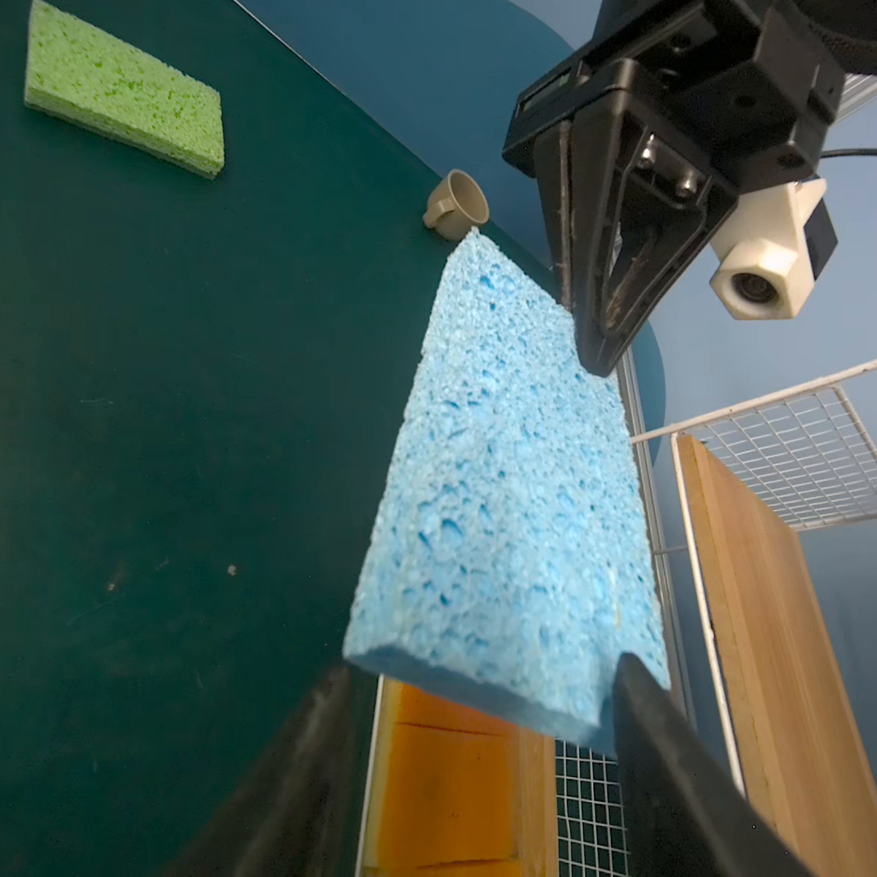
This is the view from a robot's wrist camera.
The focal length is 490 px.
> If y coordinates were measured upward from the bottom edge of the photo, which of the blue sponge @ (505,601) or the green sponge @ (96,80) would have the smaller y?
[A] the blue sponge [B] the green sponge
[A] the blue sponge
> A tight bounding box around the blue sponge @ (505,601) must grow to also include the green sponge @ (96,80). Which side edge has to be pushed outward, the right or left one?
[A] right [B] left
[B] left
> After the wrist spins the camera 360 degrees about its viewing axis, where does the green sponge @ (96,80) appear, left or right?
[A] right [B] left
[B] left
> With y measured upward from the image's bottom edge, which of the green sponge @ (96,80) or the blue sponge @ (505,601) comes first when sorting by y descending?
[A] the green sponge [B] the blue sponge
[A] the green sponge
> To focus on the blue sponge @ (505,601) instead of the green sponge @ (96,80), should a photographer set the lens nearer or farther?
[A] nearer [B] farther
[A] nearer
